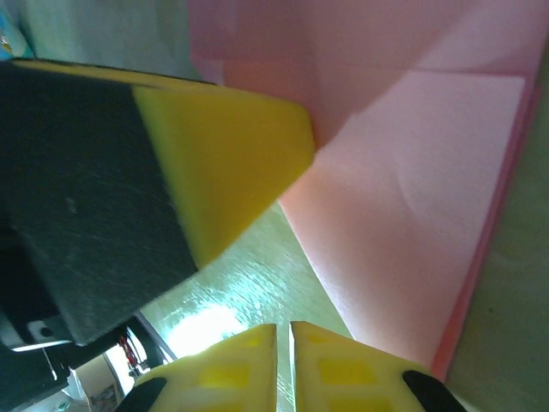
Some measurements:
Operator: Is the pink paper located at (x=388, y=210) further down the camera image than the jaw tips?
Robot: no
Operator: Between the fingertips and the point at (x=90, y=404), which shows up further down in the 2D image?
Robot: the point at (x=90, y=404)
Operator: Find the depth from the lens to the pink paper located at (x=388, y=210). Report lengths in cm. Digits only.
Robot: 7.9
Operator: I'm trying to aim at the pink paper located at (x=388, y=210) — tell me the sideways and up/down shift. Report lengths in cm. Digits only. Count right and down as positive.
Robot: 2.5, -3.8
